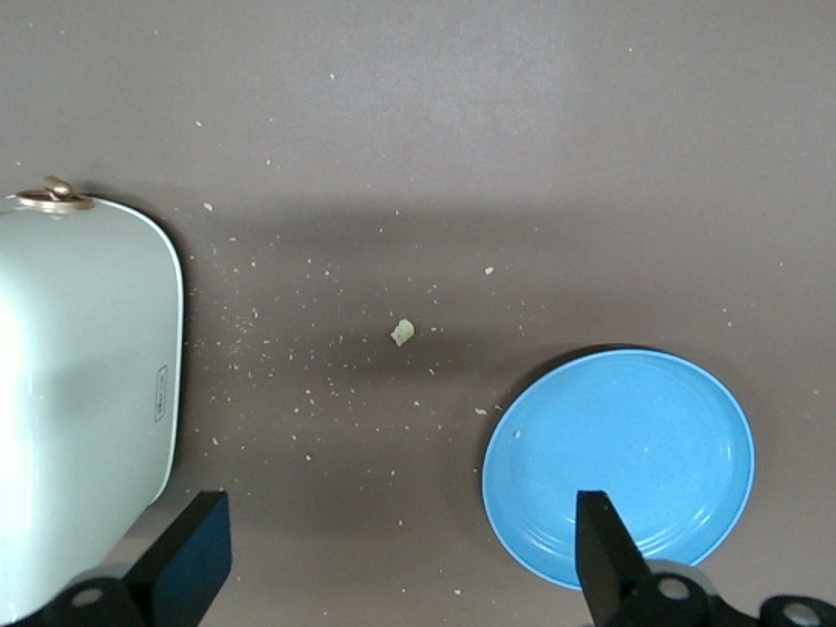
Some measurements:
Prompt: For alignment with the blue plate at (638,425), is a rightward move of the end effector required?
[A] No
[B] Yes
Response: B

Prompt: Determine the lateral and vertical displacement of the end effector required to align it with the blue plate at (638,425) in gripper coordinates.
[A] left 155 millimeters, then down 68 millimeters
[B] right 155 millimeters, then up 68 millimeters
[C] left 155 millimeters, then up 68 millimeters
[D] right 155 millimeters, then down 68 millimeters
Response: D

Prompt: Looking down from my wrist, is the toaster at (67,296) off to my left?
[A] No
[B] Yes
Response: B

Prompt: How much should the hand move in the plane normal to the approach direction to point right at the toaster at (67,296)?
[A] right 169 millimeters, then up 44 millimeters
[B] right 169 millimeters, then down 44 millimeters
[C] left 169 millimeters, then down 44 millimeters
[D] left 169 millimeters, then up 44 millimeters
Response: D

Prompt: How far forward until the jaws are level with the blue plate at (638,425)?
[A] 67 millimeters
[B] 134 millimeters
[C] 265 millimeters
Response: C

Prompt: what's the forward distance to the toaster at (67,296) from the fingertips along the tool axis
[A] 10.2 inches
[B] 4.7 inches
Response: B

